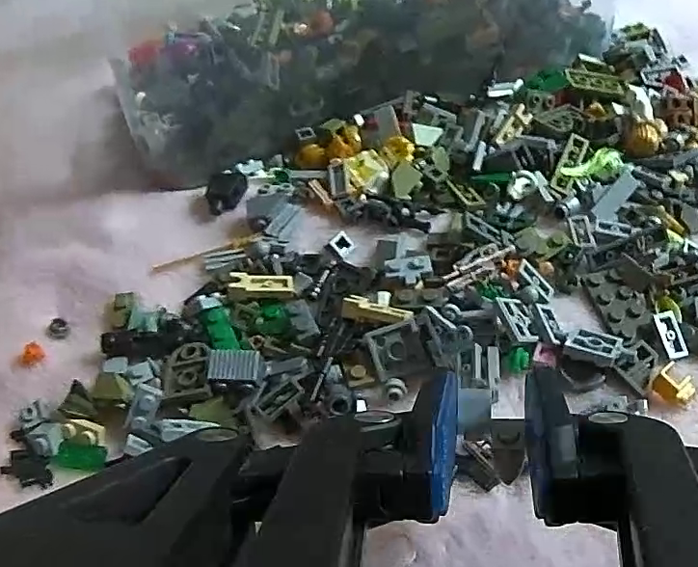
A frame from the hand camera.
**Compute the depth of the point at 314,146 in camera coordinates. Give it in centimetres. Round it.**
About 31cm from the camera.

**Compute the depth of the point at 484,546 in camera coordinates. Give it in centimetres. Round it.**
About 19cm from the camera.

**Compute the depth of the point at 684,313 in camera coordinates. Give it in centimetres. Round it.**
About 23cm from the camera.

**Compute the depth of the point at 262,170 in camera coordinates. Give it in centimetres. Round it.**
About 31cm from the camera.

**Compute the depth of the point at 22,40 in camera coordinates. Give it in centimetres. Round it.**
About 46cm from the camera.

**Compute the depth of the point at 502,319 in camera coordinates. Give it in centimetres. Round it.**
About 23cm from the camera.

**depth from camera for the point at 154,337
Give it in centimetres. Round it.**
Estimated at 25cm.

